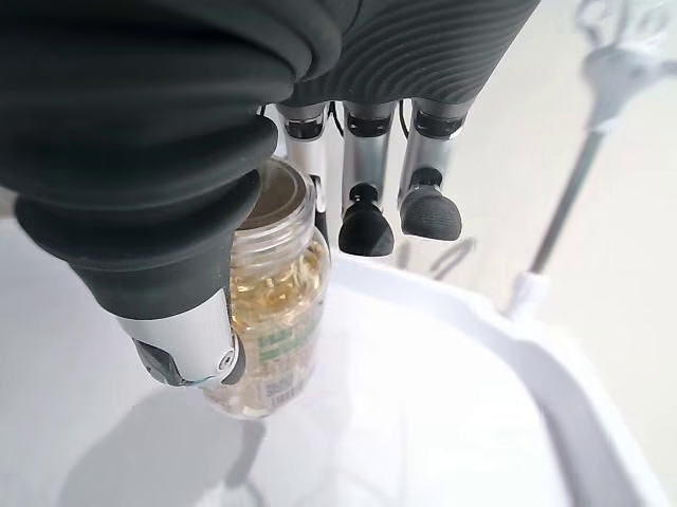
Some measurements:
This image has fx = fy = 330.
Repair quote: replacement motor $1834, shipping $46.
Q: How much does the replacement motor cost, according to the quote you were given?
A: $1834
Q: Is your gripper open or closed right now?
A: Partly open, around the jar
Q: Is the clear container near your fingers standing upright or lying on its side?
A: Standing upright
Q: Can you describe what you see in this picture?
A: A dark robotic hand with silvery finger segments is next to a clear container of golden contents on a white surface, with a blurry pole on a stand in the background.
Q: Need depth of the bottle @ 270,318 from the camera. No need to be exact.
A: 6 inches
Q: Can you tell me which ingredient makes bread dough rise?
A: Yeast
